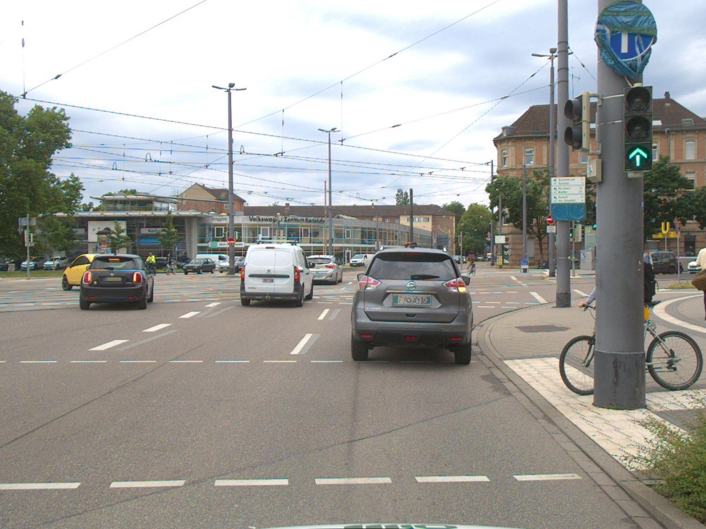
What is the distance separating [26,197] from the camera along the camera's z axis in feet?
243

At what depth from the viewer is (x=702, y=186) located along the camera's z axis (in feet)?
242

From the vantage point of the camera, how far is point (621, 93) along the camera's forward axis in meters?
7.30

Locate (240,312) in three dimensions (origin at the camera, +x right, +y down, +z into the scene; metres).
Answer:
(-3.00, 1.22, 19.06)

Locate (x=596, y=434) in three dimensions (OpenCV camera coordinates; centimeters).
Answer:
(216, 143, 629)

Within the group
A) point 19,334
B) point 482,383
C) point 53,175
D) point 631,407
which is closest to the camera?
point 631,407

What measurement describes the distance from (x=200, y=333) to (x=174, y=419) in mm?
7781

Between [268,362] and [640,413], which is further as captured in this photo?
[268,362]

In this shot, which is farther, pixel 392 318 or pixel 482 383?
pixel 392 318

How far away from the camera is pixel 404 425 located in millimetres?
6778

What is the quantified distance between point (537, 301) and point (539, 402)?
650 inches

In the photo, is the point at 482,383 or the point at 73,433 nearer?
the point at 73,433

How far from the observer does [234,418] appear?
6823mm

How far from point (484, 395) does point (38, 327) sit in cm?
1071

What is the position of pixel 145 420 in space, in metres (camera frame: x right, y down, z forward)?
(-1.94, 1.40, 6.73)

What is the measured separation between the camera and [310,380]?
9.10 meters

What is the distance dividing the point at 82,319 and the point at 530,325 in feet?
34.1

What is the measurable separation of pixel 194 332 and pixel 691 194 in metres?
73.3

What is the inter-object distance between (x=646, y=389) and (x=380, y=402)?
2773 mm

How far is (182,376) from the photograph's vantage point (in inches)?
371

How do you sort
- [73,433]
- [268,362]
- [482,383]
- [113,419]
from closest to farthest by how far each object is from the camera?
[73,433] < [113,419] < [482,383] < [268,362]

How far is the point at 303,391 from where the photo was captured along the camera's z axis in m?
8.41

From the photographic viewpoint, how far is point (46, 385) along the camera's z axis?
8494mm
